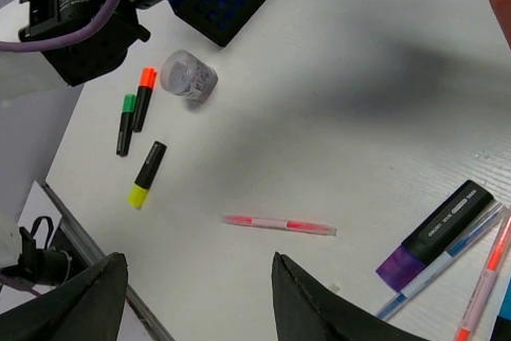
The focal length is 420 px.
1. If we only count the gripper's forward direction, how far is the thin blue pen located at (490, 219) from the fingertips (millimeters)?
115 mm
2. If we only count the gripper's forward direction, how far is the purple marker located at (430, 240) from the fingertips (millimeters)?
112 mm
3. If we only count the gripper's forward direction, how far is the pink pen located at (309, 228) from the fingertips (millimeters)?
175 mm
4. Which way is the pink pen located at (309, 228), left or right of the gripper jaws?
right
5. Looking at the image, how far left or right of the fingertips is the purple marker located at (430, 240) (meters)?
right by 0.176 m
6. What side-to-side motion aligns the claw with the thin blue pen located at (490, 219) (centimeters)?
right by 21.3 cm
